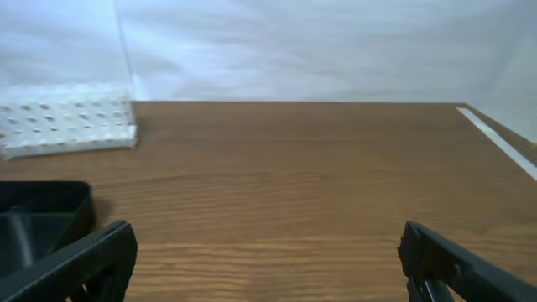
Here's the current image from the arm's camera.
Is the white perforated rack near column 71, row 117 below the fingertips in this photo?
No.
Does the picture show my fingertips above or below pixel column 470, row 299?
Above.
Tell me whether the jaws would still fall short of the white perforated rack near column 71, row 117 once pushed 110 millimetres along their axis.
Yes.
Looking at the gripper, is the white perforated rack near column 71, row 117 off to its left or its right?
Left.
